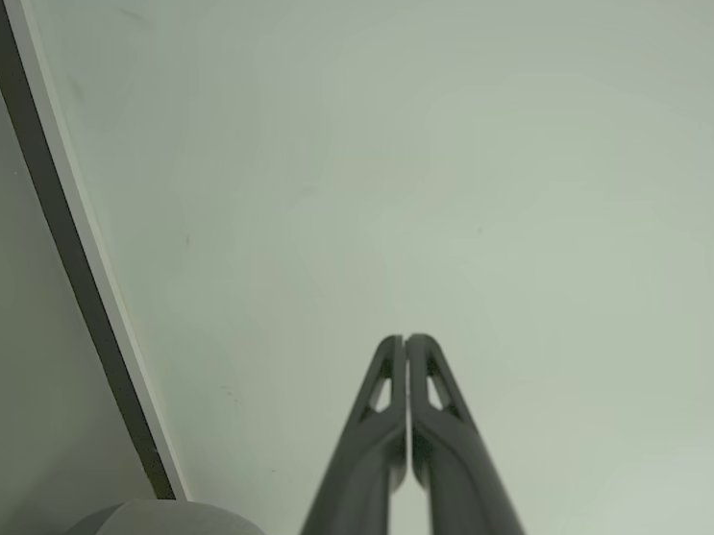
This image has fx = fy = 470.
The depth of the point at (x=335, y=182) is 63 centimetres.
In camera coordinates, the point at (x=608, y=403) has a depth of 73 centimetres.
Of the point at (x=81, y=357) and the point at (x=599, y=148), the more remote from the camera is the point at (x=81, y=357).
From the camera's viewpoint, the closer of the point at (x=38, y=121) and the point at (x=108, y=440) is the point at (x=38, y=121).
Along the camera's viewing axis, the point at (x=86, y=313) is 75 centimetres out.
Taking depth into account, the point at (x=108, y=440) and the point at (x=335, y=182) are 60 centimetres apart.
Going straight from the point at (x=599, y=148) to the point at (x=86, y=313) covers 78 centimetres.
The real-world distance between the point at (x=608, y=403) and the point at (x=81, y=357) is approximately 86 centimetres.
